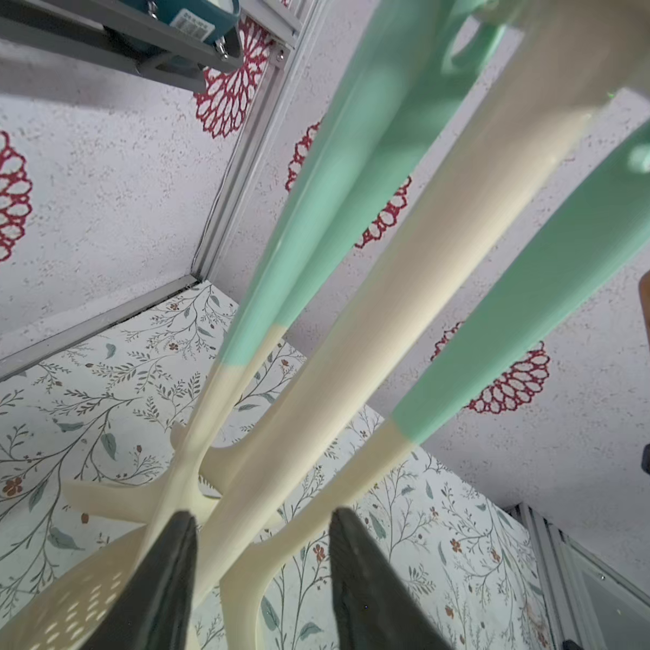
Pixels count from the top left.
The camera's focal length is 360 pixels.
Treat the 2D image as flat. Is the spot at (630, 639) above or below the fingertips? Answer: below
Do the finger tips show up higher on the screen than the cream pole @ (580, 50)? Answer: no
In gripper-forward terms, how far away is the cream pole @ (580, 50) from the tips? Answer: 0.7 cm
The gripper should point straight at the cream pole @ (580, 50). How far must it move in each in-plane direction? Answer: 4.9 cm to the right, 9.8 cm up
